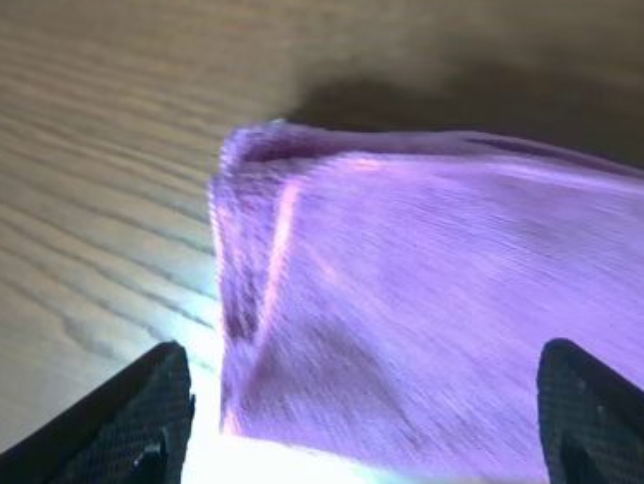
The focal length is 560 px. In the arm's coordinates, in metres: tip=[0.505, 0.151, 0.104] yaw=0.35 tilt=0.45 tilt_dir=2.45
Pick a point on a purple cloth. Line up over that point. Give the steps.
Purple cloth: at (424, 250)
Where the gripper would land: (414, 288)
Offset right in the image ≈ 0.003 m
Offset up in the image ≈ 0.012 m
Image right, in the arm's axes = (cos(yaw), sin(yaw)) = (cos(0.35), sin(0.35)) = (0.939, 0.343)
Image up, in the arm's axes = (-sin(yaw), cos(yaw)) = (-0.343, 0.939)
Move = offset right × image right + offset up × image up = 0.003 × (0.939, 0.343) + 0.012 × (-0.343, 0.939) = (-0.001, 0.012) m
Goal = tip + move = (0.505, 0.151) + (-0.001, 0.012) = (0.504, 0.163) m
Length of the move = √((-0.001)² + 0.012²) = 0.012 m
Lined up before moving (within 0.02 m)? 0.012 < 0.02, so yes
